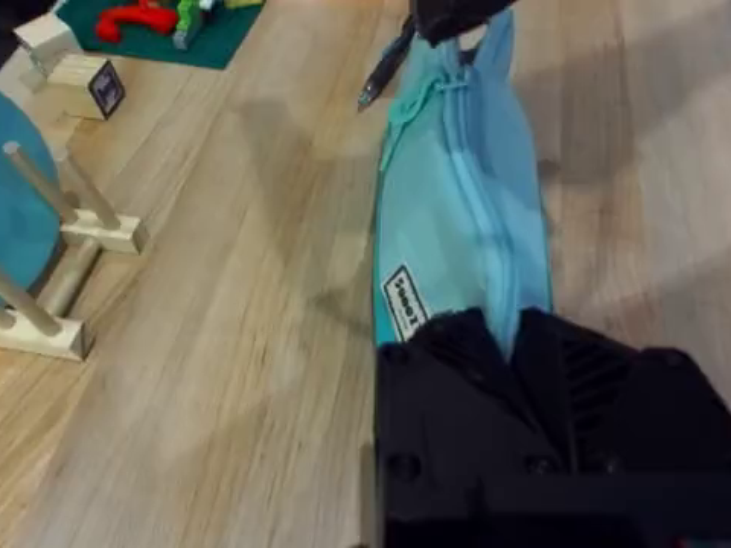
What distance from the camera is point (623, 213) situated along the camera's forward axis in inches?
12.59

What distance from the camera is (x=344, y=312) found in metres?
0.290

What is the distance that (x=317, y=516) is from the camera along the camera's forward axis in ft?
0.774

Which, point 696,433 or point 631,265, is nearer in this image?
point 696,433

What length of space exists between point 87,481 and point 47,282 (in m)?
0.116

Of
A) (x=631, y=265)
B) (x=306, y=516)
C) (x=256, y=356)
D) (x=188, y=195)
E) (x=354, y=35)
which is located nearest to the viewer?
(x=306, y=516)

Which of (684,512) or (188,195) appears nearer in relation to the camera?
(684,512)

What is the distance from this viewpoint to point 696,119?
0.360m

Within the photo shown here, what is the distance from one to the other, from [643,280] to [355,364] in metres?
0.160

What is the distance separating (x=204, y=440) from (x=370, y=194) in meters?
0.167

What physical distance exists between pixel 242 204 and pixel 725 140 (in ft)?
0.994

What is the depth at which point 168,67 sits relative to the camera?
15.99 inches

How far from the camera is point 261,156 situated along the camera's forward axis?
0.355 metres

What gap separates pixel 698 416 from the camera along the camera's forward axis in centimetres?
11.6

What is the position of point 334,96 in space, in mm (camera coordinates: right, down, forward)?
(-22, -122, 384)

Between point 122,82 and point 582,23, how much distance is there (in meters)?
0.342

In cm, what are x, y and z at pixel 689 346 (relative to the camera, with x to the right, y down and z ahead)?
(16.0, 3.6, 27.4)

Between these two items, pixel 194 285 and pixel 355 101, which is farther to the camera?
pixel 355 101

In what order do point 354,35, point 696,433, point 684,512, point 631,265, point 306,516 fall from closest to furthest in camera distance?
point 684,512
point 696,433
point 306,516
point 631,265
point 354,35

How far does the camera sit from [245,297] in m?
0.297

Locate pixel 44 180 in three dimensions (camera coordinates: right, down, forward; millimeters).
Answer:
(-165, -48, 286)

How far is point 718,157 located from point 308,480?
307mm

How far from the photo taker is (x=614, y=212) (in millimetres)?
321
